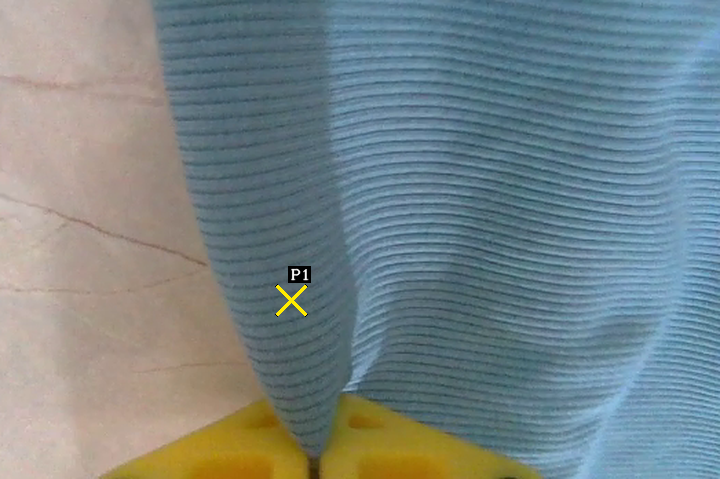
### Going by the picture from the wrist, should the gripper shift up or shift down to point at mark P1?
Up.

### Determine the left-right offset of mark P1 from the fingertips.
Left by 0.4 cm.

